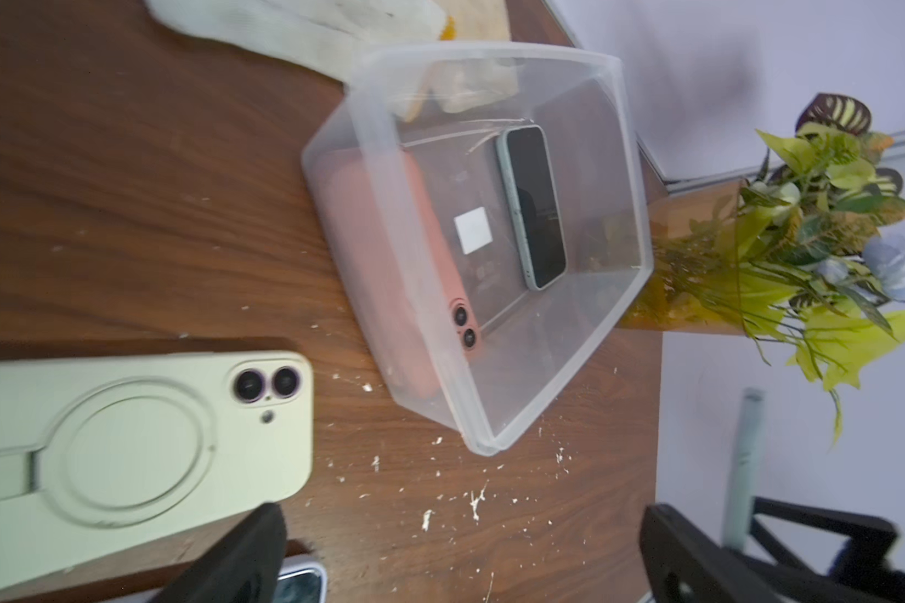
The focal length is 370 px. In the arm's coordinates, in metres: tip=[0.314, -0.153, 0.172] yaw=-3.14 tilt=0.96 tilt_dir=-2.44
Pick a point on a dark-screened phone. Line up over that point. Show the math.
Dark-screened phone: pixel (535, 206)
Where the gripper would land: (257, 420)
Error right in the picture: about 0.254 m
Error up in the picture: about 0.161 m
Picture right, in the arm's axes = (cos(yaw), sin(yaw)) = (cos(-3.14), sin(-3.14)) = (-1.000, -0.002)
Picture up, in the arm's axes = (-sin(yaw), cos(yaw)) = (0.002, -1.000)
Move = error right * picture right + error up * picture up = 0.254 * (-1.000, -0.002) + 0.161 * (0.002, -1.000) = (-0.254, -0.162) m
Target = tip + move = (0.314, -0.153) + (-0.254, -0.162) = (0.060, -0.315) m
Distance to move = sqrt((-0.254)^2 + (-0.162)^2) = 0.301 m
Lined up before the move (within 0.02 m)? 0.301 >= 0.02, so no
